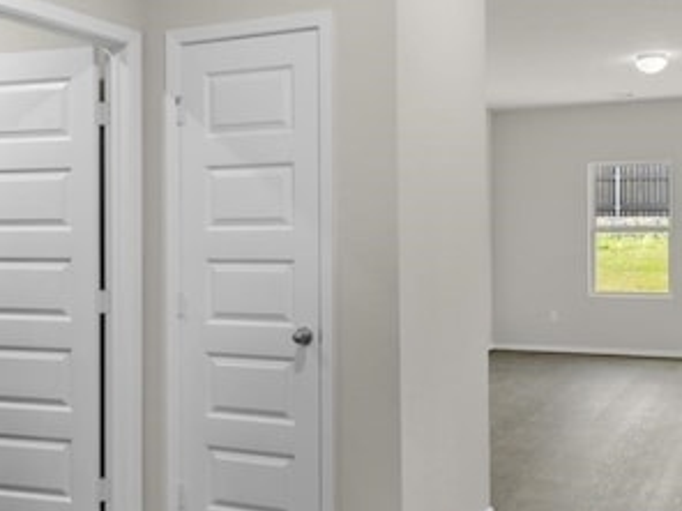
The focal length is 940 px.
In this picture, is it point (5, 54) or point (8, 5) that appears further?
point (5, 54)

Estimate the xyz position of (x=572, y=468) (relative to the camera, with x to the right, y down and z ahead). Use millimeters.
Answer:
(1287, 1185, 5241)

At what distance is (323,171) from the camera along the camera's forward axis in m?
3.42

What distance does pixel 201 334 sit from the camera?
3.67m

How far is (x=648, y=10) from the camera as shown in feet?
20.0

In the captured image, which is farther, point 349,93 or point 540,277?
point 540,277

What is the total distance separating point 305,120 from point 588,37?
13.5 feet

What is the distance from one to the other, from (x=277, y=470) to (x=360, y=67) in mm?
1520

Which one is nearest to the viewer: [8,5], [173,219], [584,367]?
[8,5]

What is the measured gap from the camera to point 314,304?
3460mm

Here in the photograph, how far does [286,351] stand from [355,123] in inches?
34.9

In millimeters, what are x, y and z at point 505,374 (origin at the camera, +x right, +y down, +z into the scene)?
(1543, 1112, 8821)

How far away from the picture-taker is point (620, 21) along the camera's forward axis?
21.0ft

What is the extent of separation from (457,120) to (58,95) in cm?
164

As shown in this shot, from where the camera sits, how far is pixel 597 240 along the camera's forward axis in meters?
10.3

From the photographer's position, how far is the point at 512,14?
6.16 m

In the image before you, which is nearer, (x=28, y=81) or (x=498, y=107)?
(x=28, y=81)

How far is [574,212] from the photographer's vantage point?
10.3m

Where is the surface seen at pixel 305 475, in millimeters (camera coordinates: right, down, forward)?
(-132, 812, 3470)

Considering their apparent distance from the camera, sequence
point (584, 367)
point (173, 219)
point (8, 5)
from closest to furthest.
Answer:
point (8, 5) → point (173, 219) → point (584, 367)

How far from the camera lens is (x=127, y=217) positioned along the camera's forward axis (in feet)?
12.1

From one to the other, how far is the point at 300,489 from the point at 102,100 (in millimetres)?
1700

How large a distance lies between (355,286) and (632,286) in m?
7.33
